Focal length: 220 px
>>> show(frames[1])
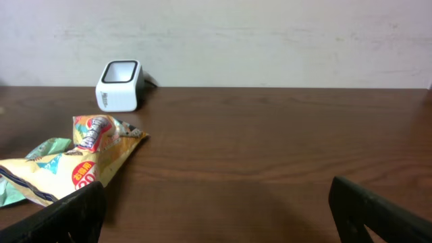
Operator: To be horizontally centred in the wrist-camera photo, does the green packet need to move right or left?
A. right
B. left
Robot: A.
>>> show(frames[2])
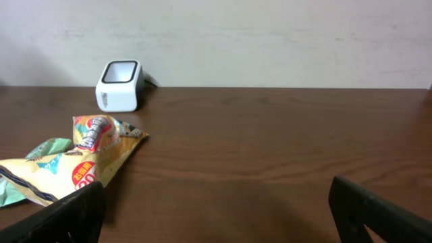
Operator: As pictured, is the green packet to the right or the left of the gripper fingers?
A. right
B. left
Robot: B.
